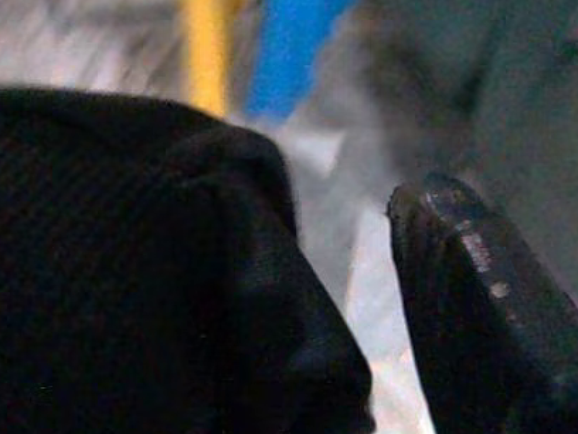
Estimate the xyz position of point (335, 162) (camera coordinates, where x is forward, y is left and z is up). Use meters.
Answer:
(1.056, -0.082, 0.100)

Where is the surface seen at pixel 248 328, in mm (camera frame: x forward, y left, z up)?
(78, 6, -15)

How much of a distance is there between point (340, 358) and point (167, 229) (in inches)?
1.19

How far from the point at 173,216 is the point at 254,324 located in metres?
0.019

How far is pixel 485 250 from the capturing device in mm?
72

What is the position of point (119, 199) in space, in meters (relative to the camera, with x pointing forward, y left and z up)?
(0.064, 0.020, 0.002)

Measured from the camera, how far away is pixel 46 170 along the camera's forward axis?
62 millimetres

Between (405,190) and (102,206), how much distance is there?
0.056 metres

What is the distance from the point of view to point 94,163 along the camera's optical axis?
0.216 ft

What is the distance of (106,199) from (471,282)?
0.044 metres

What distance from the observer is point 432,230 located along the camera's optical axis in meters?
0.081

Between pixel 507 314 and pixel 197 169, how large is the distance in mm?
43

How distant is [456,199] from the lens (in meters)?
0.081

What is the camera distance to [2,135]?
0.064 meters

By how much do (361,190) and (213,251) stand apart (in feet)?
3.157

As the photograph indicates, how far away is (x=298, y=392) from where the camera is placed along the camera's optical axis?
0.081 m

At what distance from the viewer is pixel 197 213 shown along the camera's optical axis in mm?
74

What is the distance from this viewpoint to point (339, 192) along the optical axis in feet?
3.349
